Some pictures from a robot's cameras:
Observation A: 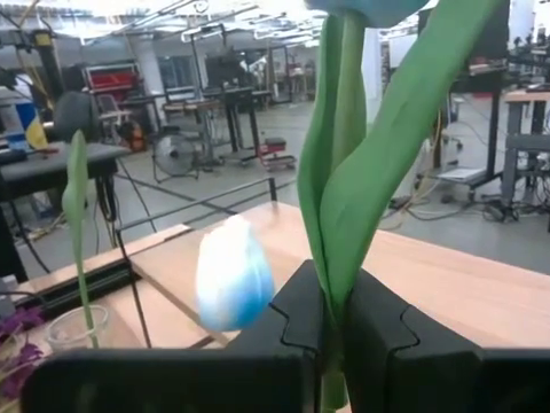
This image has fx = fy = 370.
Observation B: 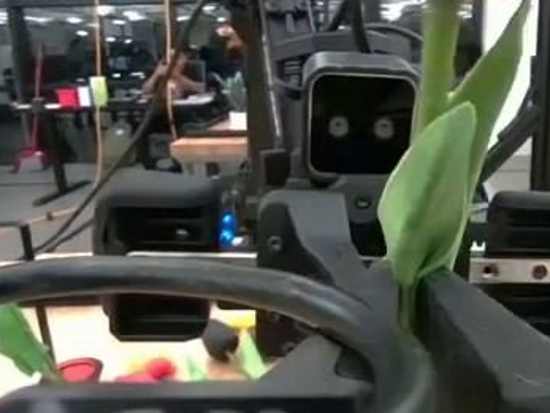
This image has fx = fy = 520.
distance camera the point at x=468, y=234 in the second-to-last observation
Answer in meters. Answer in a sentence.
The distance between the lens and the point at x=468, y=234 in the second-to-last observation is 2.42 meters.
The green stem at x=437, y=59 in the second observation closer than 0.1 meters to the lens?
Yes.
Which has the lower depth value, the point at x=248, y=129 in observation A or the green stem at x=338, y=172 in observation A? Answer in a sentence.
Between the point at x=248, y=129 in observation A and the green stem at x=338, y=172 in observation A, the one more in the foreground is the green stem at x=338, y=172 in observation A.
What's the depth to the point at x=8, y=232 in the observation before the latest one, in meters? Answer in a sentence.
The point at x=8, y=232 in the observation before the latest one lies at roughly 0.95 meters from the camera.
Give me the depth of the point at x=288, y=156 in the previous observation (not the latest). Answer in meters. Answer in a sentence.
The point at x=288, y=156 in the previous observation (not the latest) appears at a camera distance of 4.65 meters.
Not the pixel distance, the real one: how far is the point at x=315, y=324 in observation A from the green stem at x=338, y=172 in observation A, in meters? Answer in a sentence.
The direct distance between the point at x=315, y=324 in observation A and the green stem at x=338, y=172 in observation A works out to 0.04 meters.
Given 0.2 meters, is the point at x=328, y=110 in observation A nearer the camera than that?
Yes.
